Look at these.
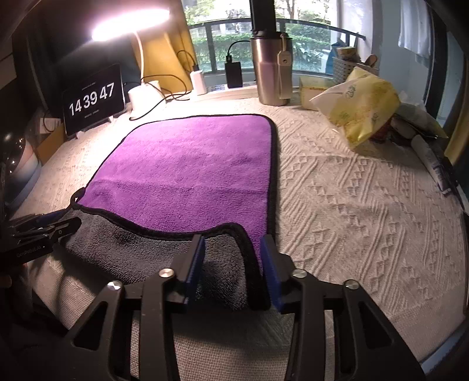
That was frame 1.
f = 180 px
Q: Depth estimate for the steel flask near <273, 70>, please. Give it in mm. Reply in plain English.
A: Looks like 289 mm.
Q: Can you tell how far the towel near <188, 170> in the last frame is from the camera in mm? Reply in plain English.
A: Looks like 226 mm.
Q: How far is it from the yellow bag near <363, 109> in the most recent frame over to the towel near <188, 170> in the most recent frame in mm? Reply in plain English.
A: About 259 mm apart.
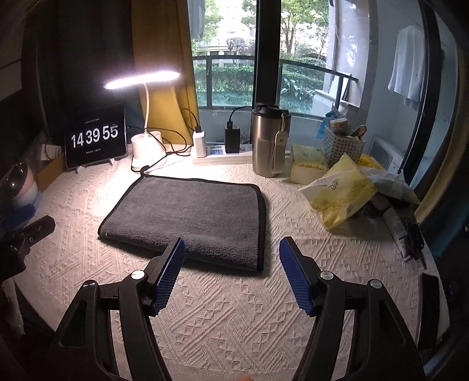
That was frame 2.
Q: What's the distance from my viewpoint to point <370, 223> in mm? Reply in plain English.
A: Its depth is about 299 mm.
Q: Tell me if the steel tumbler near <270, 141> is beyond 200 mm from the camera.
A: yes
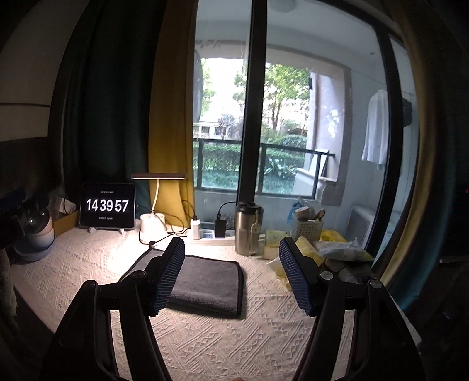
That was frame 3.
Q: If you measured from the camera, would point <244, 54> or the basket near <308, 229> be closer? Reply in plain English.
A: The basket near <308, 229>.
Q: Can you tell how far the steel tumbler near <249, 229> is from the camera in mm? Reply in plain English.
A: 530 mm from the camera.
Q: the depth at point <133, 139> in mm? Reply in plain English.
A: Approximately 582 mm.
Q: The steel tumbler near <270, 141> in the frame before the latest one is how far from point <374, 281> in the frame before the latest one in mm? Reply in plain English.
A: About 347 mm apart.
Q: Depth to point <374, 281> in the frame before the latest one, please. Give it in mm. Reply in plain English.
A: Depth: 60 mm.
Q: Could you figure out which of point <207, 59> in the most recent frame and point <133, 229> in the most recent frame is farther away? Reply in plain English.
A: Point <207, 59> in the most recent frame, I'd say.
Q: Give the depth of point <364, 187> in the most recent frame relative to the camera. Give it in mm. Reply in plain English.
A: The camera is 2014 mm from point <364, 187> in the most recent frame.
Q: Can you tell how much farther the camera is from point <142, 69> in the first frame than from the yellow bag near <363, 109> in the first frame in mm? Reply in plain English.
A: Looks like 185 mm.
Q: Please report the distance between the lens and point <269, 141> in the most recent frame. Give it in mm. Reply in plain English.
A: 1702 mm, roughly.
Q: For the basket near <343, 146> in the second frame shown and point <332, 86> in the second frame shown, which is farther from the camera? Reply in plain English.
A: Point <332, 86> in the second frame shown is further.
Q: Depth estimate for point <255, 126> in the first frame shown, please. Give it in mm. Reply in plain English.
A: Maybe 283 mm.
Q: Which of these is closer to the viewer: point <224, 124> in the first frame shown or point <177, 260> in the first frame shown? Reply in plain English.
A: Point <177, 260> in the first frame shown is closest.
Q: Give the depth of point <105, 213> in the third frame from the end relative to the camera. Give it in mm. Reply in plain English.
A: Roughly 170 mm.
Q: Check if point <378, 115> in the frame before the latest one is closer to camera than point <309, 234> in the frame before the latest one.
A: no
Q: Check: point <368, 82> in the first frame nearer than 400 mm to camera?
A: yes
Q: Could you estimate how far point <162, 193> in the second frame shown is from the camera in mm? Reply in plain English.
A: 371 mm or so.
